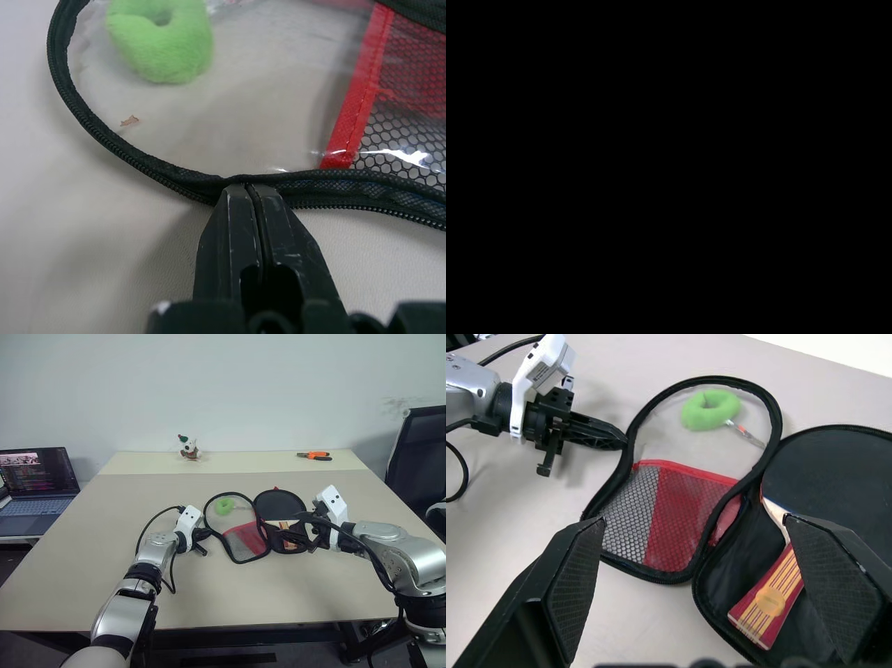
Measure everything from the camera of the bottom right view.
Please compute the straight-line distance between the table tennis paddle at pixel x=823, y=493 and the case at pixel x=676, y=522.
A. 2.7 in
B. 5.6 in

B

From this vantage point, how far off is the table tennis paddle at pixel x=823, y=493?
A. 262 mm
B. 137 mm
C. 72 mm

A

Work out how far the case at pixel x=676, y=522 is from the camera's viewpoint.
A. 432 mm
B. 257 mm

B

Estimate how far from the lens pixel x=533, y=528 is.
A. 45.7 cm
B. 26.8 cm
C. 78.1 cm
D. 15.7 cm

B

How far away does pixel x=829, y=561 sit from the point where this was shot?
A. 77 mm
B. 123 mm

A

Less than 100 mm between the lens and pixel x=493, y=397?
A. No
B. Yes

A

